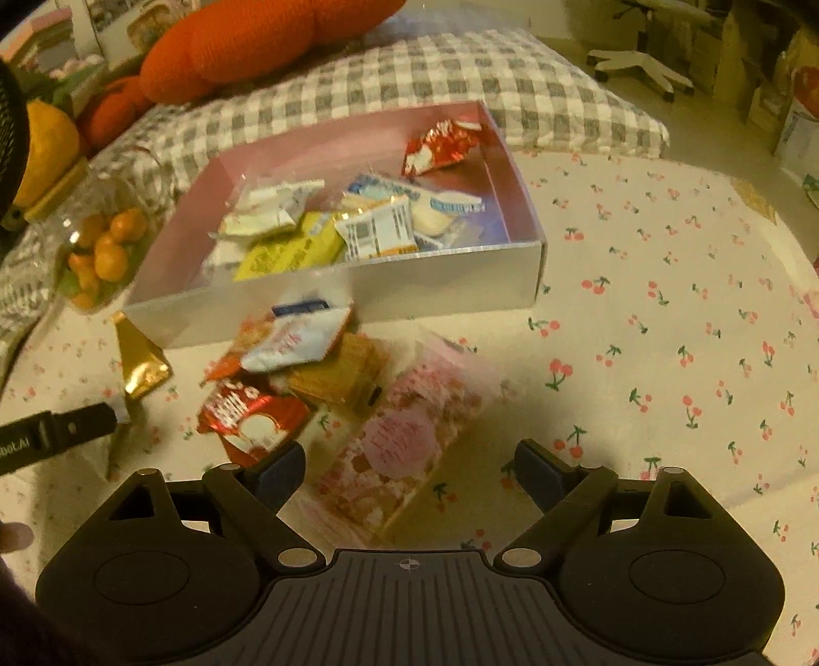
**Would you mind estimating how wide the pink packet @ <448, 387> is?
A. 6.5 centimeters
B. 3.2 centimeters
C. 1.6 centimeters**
B. 3.2 centimeters

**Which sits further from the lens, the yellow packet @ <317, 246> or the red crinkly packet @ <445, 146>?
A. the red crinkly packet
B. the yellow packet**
A. the red crinkly packet

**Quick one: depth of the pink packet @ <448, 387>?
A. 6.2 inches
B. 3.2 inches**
A. 6.2 inches

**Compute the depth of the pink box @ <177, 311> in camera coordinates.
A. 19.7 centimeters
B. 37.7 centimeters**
A. 19.7 centimeters

